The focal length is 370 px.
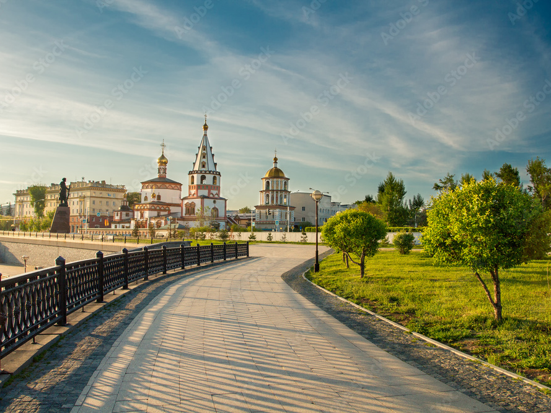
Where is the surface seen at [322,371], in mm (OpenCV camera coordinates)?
(541, 1904, 4232)

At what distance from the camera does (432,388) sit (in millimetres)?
3832

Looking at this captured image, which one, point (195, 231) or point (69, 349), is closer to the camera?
point (69, 349)

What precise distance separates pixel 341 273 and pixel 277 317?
813cm

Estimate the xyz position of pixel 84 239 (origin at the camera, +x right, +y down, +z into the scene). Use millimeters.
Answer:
(-20255, 3502, 38941)

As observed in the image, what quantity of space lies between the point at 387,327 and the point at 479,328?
1.49 m

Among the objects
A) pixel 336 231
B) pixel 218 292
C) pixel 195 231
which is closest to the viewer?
pixel 218 292

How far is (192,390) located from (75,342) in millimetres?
2793

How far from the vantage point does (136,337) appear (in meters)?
5.59

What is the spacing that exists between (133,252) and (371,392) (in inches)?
379

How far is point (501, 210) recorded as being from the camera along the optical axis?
622cm

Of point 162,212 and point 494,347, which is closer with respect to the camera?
point 494,347

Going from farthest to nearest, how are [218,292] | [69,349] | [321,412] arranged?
[218,292] > [69,349] > [321,412]

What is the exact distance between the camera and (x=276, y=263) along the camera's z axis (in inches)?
758

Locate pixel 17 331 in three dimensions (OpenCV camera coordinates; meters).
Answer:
(-3.23, 1.57, 4.58)

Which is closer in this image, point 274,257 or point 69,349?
point 69,349

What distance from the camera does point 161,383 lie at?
3847 millimetres

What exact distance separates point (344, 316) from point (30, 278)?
17.6 ft

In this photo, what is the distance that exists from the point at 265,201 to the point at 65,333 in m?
67.0

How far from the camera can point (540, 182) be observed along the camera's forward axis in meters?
39.3

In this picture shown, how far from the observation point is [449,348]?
5162 millimetres

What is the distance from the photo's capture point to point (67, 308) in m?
6.41

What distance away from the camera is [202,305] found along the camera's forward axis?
7949mm
